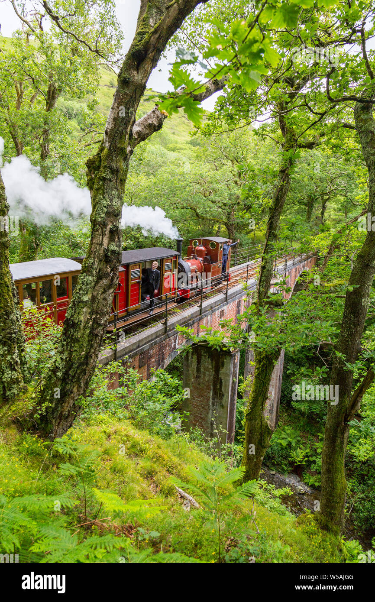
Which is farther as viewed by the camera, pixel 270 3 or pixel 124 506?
pixel 124 506

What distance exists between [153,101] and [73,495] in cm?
360

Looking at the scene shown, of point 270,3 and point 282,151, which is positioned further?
point 282,151

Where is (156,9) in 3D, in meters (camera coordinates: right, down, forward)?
(-0.37, -3.44, 3.42)

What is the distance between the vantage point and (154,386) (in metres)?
6.88

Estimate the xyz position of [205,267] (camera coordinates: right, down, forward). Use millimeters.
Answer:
(908, -1714, 14969)

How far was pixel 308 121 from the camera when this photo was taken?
16.2ft

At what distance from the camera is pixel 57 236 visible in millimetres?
13883

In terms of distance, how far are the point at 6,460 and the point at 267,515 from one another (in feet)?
13.6

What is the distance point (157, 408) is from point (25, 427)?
2.89 metres

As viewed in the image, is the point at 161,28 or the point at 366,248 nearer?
the point at 161,28

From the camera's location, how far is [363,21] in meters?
4.00

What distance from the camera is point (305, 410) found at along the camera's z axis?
1838 cm

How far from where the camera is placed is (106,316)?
139 inches

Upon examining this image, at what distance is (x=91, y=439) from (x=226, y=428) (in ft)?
28.6

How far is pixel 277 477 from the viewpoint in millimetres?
15383

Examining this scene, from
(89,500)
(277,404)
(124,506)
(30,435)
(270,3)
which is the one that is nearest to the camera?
(270,3)

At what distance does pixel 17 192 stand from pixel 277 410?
61.9ft

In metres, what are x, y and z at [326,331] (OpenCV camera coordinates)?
(2.05, 0.45, 4.25)

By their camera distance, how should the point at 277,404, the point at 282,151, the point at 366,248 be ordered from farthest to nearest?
the point at 277,404 > the point at 282,151 > the point at 366,248

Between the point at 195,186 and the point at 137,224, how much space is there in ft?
25.6

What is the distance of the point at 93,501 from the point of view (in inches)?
114

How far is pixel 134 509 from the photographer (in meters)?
2.18
